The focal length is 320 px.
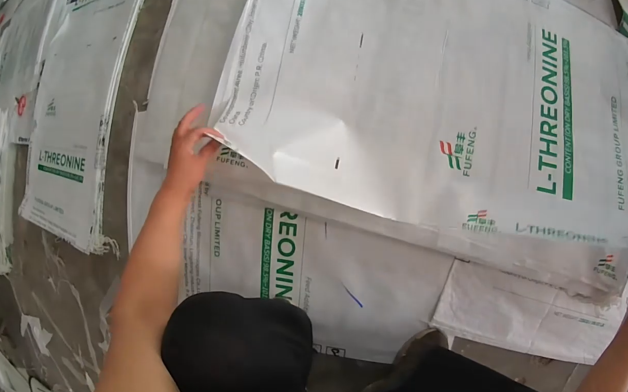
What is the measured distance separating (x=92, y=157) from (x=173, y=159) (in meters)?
0.49

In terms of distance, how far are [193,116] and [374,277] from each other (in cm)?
45.7

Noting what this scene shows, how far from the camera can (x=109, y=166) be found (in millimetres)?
767

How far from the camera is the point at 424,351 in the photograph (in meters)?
0.56

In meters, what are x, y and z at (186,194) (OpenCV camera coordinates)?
(-0.202, -0.005, 0.472)

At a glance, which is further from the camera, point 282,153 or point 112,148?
point 112,148

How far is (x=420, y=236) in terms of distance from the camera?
55.0cm

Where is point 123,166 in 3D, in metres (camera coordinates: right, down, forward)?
(-0.522, -0.090, 0.753)

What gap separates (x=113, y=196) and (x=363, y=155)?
68.8 centimetres

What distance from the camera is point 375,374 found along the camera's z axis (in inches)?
24.28

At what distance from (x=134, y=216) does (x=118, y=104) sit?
331 millimetres

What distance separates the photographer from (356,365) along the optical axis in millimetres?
632

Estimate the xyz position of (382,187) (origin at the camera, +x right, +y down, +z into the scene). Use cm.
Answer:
(12.3, -1.5, 55.7)

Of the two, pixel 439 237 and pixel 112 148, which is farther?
pixel 112 148

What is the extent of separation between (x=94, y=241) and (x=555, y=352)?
127.1cm

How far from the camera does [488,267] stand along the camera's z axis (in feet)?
1.83

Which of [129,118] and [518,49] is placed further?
[129,118]

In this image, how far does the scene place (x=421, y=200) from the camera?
0.54m

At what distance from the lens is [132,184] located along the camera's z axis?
742mm

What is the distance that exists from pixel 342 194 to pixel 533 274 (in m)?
0.42

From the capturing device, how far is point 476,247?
524 mm
